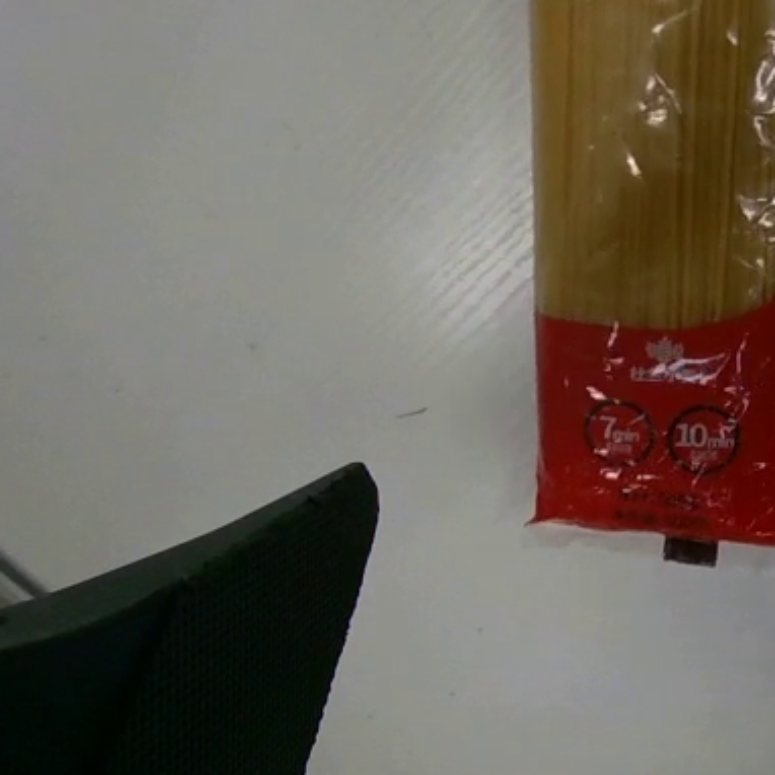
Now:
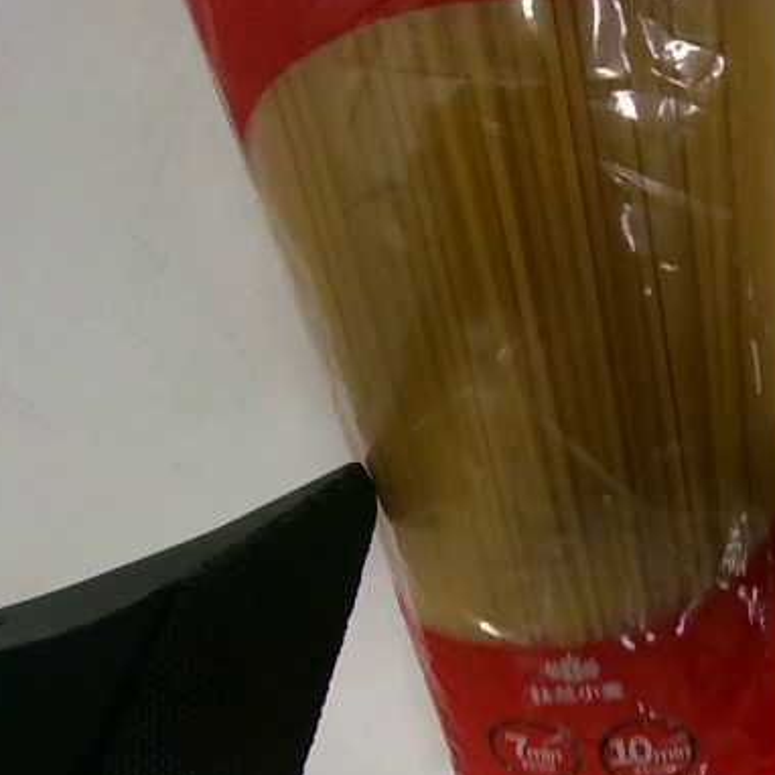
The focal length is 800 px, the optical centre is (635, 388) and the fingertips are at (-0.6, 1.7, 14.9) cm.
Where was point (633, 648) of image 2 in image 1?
[710, 340]
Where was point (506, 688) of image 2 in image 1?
[610, 370]
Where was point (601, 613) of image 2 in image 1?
[690, 310]
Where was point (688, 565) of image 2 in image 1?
[758, 278]
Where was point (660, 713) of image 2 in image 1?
[719, 401]
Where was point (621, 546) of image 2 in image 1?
[716, 252]
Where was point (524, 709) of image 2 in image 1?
[620, 389]
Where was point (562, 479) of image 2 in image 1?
[688, 194]
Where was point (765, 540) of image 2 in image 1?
out of view
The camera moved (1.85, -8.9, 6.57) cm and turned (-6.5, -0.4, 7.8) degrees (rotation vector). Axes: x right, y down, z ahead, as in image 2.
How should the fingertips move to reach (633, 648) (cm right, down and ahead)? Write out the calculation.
Match in image 1: (710, 340)
Lens distortion: small
With the camera's turn undone = (710, 340) rotated by (6.5, 0.4, -7.8) degrees = (703, 238)
Parallax in y = 238 - 648 = -410 px
Pixels from centre = 238 - 388 = -150 px
Depth = (focal length · move down - pixels from centre · move ahead) / parallax = (800 · (-8.9) - (-150) · 6.57) / (-410) = (-7120 - (-985.5)) / (-410) = -6134.5 / (-410) = 15.0 cm
Right of the camera = (x - centre x) · depth / focal length = (633 - 635) · 15.0 / 800 = 0.0 cm
Down from the camera = (y - centre y) · depth / focal length = (648 - 388) · 15.0 / 800 = 4.9 cm
Offset = (right, down, depth) - fingertips = (0.0, 4.9, 15.0) - (-0.6, 1.7, 14.9) = (0.6, 3.2, 0.1) cm
Is that point where the fingertips would close? no
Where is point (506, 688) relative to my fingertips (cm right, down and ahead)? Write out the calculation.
Match in image 1: (610, 370)
Lens distortion: small
With the camera's turn undone = (610, 370) rotated by (6.5, 0.4, -7.8) degrees = (607, 282)
Parallax in y = 282 - 688 = -406 px
Pixels from centre = 282 - 388 = -106 px
Depth = (focal length · move down - pixels from centre · move ahead) / parallax = (800 · (-8.9) - (-106) · 6.57) / (-406) = (-7120 - (-696.42)) / (-406) = -6423.58 / (-406) = 15.8 cm
Right of the camera = (x - centre x) · depth / focal length = (506 - 635) · 15.8 / 800 = -2.5 cm
Down from the camera = (y - centre y) · depth / focal length = (688 - 388) · 15.8 / 800 = 5.9 cm
Offset = (right, down, depth) - fingertips = (-2.5, 5.9, 15.8) - (-0.6, 1.7, 14.9) = (-1.9, 4.2, 0.9) cm
Is that point where the fingertips would close? no
